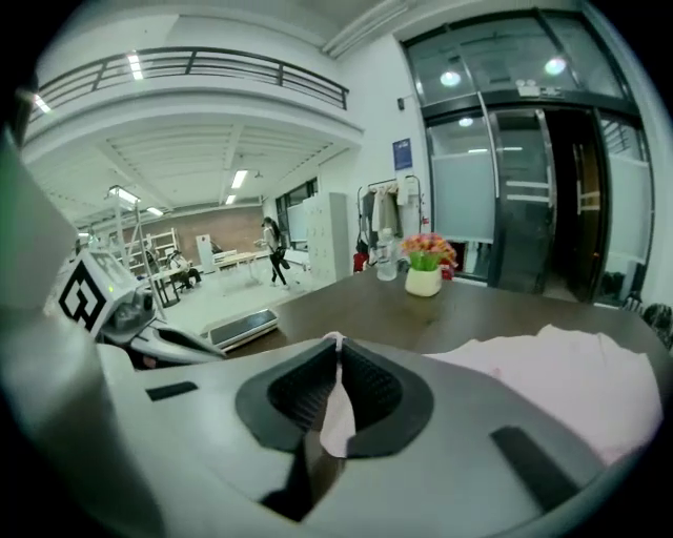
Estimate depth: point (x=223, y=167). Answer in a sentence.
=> Looking through the camera, point (x=223, y=167) is about 280 cm away.
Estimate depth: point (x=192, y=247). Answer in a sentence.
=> Looking through the camera, point (x=192, y=247) is about 477 cm away.
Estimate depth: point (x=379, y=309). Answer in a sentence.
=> Looking through the camera, point (x=379, y=309) is about 42 cm away.
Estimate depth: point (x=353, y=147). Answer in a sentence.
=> Looking through the camera, point (x=353, y=147) is about 251 cm away.
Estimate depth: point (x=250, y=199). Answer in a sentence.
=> Looking through the camera, point (x=250, y=199) is about 604 cm away.
